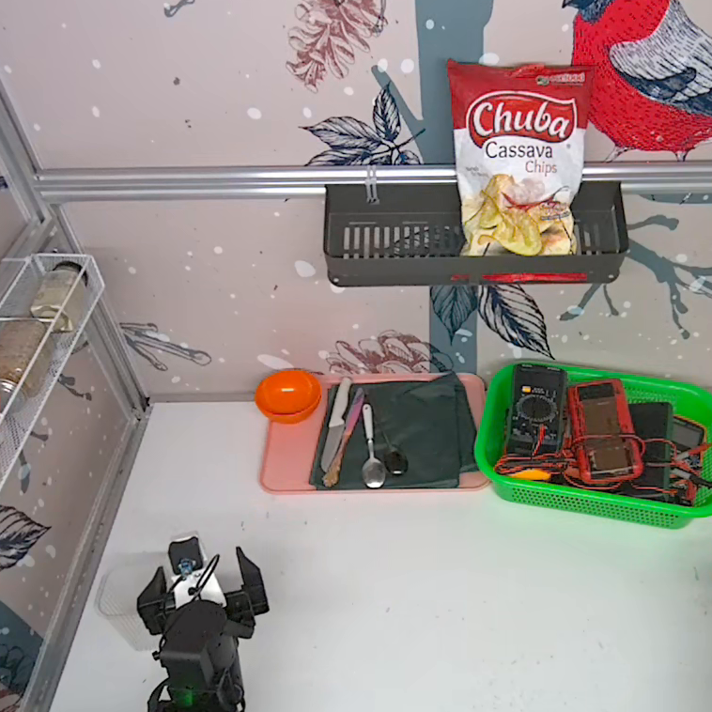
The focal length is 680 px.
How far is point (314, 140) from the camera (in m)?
0.93
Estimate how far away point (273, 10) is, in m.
0.82
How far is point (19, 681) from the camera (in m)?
0.93
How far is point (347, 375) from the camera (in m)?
1.24
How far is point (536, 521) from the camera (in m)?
1.05
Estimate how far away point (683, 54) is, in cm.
85.8
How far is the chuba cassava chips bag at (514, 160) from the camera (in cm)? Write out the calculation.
Endpoints: (508, 256), (519, 64)
Real size ≈ 22.9 cm
Apparent size = √((519 - 508)² + (256 - 64)²) = 192 px
Distance from the camera = focal length · real size / apparent size = 680 · 22.9 / 192 = 81.1 cm
